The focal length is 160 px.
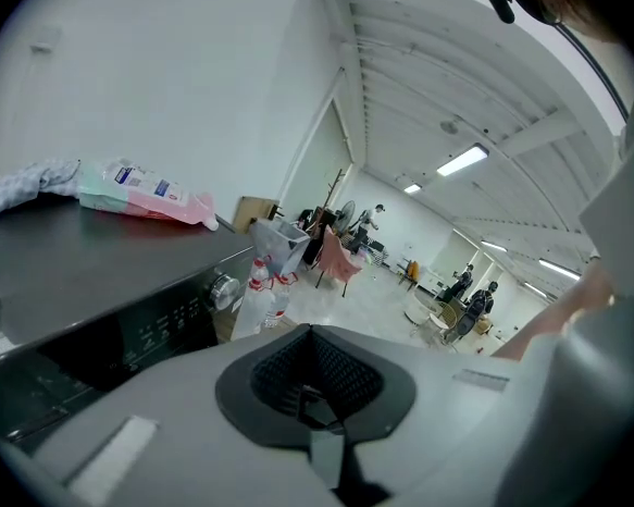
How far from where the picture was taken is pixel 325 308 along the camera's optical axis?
7.108 ft

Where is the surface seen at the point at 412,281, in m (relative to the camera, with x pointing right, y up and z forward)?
(2.880, -0.843, 4.551)

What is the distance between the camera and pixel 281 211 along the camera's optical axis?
1.681 m

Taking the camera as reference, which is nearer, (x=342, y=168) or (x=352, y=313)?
(x=352, y=313)

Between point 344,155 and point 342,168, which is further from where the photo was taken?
point 342,168

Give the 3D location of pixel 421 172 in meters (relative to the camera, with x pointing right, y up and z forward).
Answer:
(2.468, 1.877, 3.257)

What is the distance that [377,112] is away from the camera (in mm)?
2027

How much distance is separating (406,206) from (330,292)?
425.9 cm

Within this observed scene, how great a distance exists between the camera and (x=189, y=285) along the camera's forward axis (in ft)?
0.572

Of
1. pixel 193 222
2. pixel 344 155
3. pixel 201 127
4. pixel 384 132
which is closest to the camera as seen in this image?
pixel 193 222

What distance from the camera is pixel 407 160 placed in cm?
312.2

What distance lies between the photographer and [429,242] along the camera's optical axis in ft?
16.670

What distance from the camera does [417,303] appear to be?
12.661 feet

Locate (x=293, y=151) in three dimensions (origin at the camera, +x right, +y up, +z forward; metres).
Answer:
(-0.231, 1.019, 1.460)

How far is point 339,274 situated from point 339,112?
97.98 inches

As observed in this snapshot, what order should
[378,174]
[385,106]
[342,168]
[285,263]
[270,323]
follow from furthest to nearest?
[378,174] → [342,168] → [385,106] → [285,263] → [270,323]

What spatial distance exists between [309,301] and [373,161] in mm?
4355

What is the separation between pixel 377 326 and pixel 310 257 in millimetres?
1573

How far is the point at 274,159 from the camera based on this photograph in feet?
4.190

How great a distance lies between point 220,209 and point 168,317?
3.531ft

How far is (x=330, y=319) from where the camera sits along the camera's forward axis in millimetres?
2020

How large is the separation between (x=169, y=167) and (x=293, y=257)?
1.174 m

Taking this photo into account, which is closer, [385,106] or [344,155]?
[385,106]
